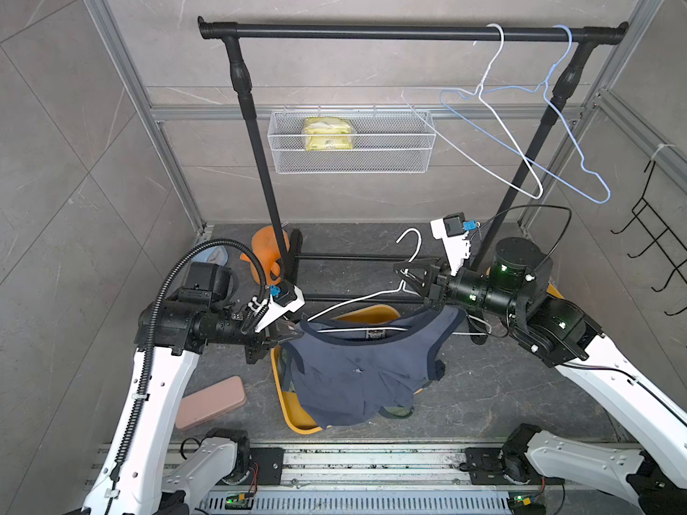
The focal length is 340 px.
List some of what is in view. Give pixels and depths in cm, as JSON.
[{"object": "plain green tank top", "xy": [398, 410], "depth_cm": 76.5}, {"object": "metal base rail", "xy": [315, 481], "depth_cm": 74.6}, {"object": "black clothes rack", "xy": [566, 83], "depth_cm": 57.7}, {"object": "white wire basket", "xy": [319, 141], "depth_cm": 87.9}, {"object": "yellow item in basket", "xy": [322, 134], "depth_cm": 88.7}, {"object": "pink rectangular case", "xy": [195, 407], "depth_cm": 84.4}]
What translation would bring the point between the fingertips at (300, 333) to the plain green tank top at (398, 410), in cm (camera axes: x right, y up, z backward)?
20.3, -20.4, -12.4
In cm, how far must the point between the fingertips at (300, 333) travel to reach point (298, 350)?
4.4
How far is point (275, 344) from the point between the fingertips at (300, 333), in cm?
9.3
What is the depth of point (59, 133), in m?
0.669
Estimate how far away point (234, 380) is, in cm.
85.2
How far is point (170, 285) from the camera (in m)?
0.442
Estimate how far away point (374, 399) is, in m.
0.728
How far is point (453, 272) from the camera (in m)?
0.532
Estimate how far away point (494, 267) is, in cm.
47.0
